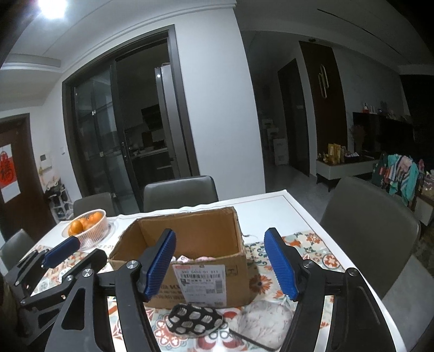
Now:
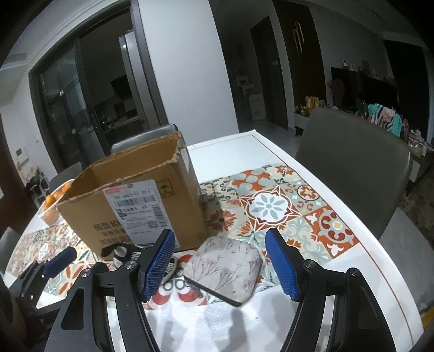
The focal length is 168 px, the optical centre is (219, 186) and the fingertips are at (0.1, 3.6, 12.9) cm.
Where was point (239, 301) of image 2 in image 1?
[273, 348]
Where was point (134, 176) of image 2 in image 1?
[207, 260]
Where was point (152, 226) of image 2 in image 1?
[209, 292]
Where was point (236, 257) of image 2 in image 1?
[274, 317]
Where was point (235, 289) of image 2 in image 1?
[270, 340]
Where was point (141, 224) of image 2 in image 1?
[200, 290]
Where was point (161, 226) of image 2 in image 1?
[217, 293]
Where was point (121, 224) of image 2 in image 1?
[181, 288]
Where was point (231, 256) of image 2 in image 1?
[270, 316]
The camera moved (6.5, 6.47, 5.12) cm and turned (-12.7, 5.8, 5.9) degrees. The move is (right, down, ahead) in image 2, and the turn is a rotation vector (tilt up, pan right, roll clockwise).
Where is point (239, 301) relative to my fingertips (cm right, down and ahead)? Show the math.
In image 1: (273, 348)
Lens distortion: too large to triangulate
Depth ≈ 16.3 cm
Right of the camera ≈ 2.3 cm
Down from the camera ≈ 13.7 cm
Offset = (right, down, depth) - fingertips = (2.3, 13.7, 16.3) - (0.1, 3.6, 12.9) = (2.2, 10.1, 3.4) cm
Between the fingers? no
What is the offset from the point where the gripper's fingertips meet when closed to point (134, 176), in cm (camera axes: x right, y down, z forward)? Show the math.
In image 1: (207, 260)
Lens distortion: too large to triangulate
Depth ≈ 16.8 cm
Right of the camera ≈ -9.4 cm
Down from the camera ≈ -1.1 cm
Offset = (right, down, depth) - fingertips = (-9.4, -1.1, 16.8) - (0.1, 3.6, 12.9) = (-9.5, -4.7, 3.9) cm
Between the fingers? no
